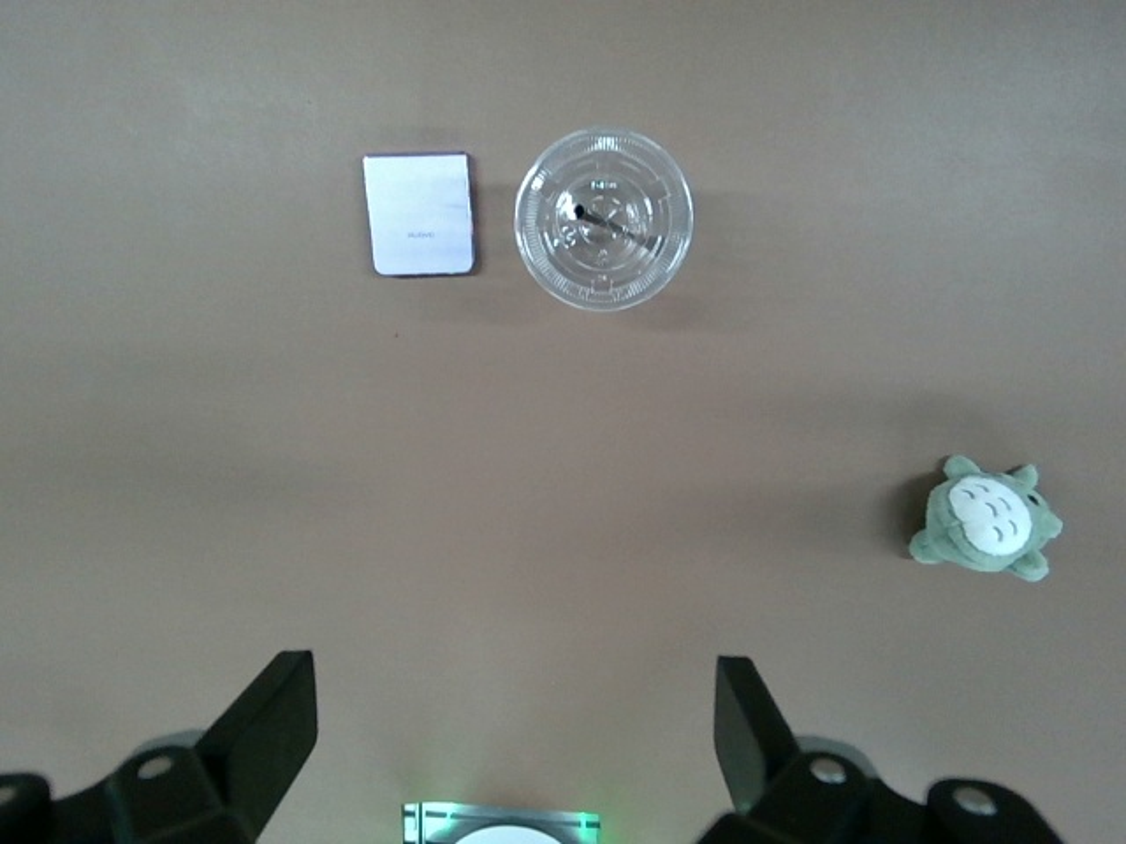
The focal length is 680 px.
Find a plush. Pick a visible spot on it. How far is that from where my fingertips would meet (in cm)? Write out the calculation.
Where the fingertips would meet: at (522, 672), depth: about 16.4 cm
Plush: at (991, 523), depth: about 50.7 cm
Forward = object depth - fingertip depth = 50.7 - 16.4 = 34.3 cm
Right of the fingertips: about 32.9 cm
Down from the fingertips: about 1.4 cm
Total distance = sqrt(forward^2 + right^2 + down^2) = sqrt(34.3^2 + 32.9^2 + 1.4^2) = 47.5 cm
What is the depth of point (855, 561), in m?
0.587
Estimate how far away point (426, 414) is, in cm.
55.7
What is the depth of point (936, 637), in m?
0.606
